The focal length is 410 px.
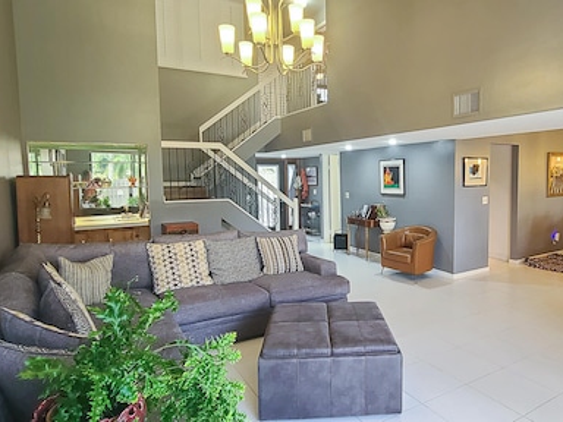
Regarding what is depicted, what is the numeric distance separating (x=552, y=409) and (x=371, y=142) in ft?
14.0

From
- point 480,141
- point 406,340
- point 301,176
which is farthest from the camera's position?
point 301,176

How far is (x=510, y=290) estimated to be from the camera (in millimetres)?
4930

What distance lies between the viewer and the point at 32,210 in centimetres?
452

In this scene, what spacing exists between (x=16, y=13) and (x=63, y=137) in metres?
1.41

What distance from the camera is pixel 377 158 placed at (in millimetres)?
6927

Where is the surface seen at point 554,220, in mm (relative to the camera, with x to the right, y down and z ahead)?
(4888, 171, 6656)

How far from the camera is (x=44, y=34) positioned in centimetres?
525

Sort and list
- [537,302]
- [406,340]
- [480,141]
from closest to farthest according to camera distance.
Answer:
[406,340], [537,302], [480,141]

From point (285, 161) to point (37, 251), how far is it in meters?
6.86

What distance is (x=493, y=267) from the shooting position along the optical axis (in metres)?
6.16

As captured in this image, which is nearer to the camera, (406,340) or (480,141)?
(406,340)

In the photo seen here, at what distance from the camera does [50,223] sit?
4686mm

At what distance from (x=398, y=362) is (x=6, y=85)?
15.1 ft

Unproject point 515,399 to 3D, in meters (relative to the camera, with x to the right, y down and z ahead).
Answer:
(1.60, 1.29, 2.58)

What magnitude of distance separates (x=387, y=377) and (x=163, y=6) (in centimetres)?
796

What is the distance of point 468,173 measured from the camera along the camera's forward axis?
558 centimetres

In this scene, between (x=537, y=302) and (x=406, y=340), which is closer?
(x=406, y=340)

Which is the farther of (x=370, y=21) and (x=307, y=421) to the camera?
(x=370, y=21)

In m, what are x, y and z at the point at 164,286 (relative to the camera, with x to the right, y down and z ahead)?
(-1.02, 0.68, 3.87)

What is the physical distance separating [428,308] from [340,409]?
2331 millimetres

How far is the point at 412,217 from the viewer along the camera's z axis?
20.8ft

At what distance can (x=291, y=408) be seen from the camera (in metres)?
2.56
